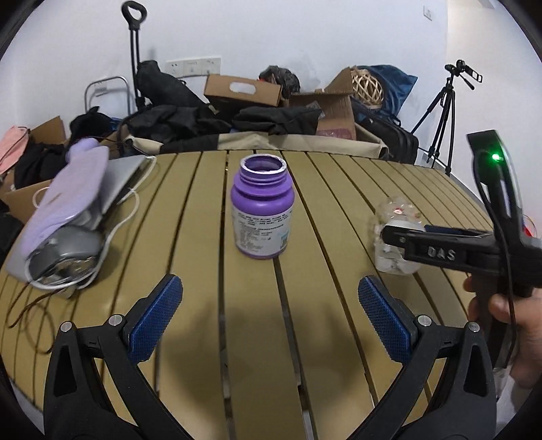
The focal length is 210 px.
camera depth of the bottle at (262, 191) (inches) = 6.9
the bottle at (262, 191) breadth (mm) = 55
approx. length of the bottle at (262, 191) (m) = 0.106
